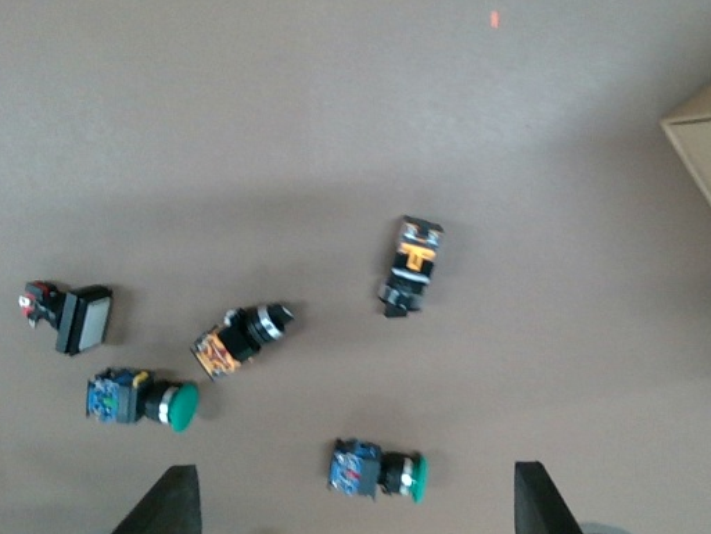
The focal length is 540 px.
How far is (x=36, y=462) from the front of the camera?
1.560 feet

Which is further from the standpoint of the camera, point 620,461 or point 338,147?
point 620,461

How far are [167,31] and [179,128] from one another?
0.069 meters

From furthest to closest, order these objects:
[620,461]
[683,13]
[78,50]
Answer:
[620,461] > [78,50] > [683,13]

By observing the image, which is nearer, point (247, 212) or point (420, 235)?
point (420, 235)

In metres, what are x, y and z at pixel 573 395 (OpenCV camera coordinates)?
(0.182, 0.108, 0.435)

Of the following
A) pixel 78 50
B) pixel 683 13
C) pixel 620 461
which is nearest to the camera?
pixel 683 13

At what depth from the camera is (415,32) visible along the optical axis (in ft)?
1.276

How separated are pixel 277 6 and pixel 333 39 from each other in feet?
0.149

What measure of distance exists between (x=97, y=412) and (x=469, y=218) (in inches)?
12.97

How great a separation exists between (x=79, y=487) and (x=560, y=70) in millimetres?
525

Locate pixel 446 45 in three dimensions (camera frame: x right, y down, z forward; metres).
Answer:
(0.067, -0.162, 0.389)

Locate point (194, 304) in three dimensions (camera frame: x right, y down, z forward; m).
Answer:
(-0.128, 0.030, 0.440)

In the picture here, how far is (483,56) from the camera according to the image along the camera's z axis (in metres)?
0.389

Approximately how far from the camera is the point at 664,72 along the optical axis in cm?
38.2

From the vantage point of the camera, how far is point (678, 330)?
0.419 meters

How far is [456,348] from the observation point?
1.422ft

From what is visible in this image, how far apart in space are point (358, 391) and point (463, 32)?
0.953 ft

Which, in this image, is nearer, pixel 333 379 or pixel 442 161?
pixel 442 161

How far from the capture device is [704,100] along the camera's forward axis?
0.354m

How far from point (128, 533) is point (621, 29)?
0.425m

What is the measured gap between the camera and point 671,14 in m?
0.374

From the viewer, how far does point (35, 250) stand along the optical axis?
0.439 meters
